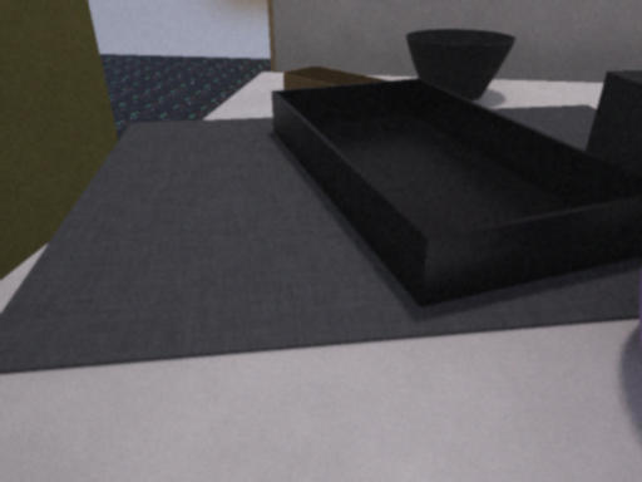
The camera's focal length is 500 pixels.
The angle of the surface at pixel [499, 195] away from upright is 90°.
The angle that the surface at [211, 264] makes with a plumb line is 90°.
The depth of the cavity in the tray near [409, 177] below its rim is 3.8 centimetres.
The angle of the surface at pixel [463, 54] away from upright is 19°.
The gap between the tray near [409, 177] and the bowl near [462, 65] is 6.1 centimetres.
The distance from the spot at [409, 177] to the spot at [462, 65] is 24.9 centimetres.
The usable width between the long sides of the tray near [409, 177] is 15.6 centimetres.
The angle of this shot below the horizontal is 30°.
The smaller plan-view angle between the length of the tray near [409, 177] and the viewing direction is 19°.
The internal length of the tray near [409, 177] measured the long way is 30.2 centimetres.
